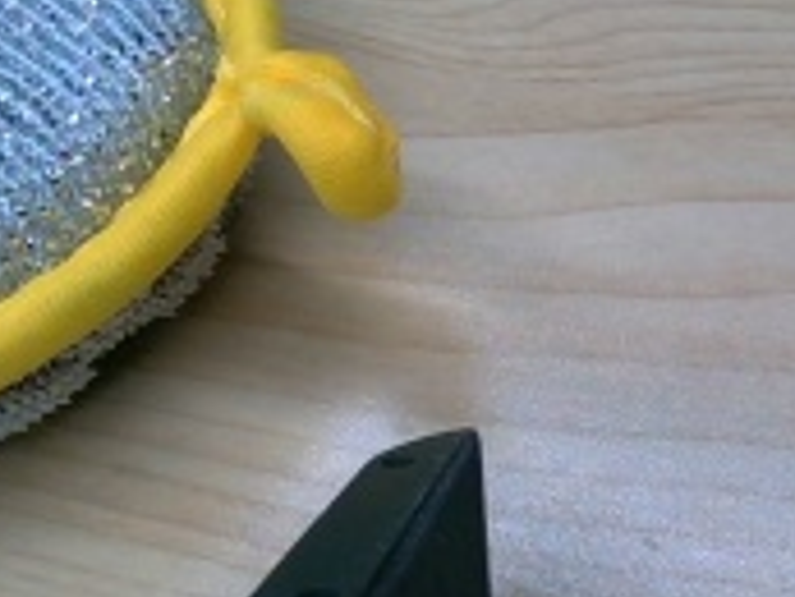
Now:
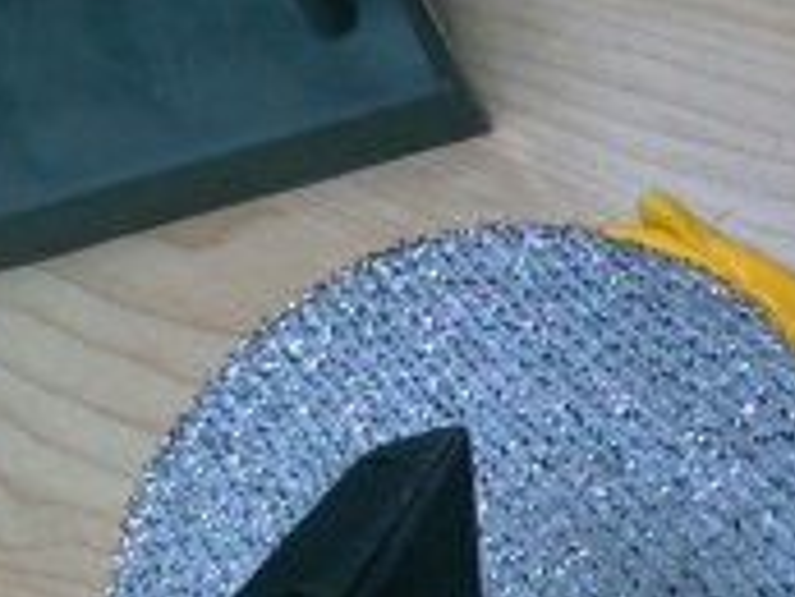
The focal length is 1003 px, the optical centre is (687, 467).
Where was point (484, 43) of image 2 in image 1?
out of view
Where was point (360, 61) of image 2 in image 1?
out of view
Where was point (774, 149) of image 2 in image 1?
out of view
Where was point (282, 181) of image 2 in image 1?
out of view
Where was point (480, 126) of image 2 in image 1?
out of view
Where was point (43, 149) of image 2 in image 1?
out of view
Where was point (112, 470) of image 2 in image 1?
out of view
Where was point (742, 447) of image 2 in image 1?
out of view
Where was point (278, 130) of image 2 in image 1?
out of view
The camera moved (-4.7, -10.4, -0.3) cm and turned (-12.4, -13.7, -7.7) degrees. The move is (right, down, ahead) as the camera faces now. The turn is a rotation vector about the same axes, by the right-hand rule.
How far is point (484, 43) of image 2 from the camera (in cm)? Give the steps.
In image 1: out of view, so can't triangulate
Depth by eye: about 18.6 cm
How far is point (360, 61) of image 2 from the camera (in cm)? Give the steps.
In image 1: out of view, so can't triangulate
Depth by eye: about 17.0 cm
